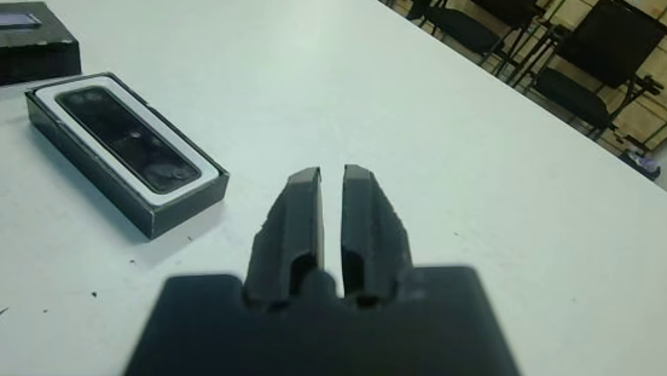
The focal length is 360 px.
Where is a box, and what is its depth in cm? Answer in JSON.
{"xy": [152, 172], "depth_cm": 18.3}
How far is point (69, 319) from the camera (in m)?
0.145
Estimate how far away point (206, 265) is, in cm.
18.3
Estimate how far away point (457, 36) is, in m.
1.962
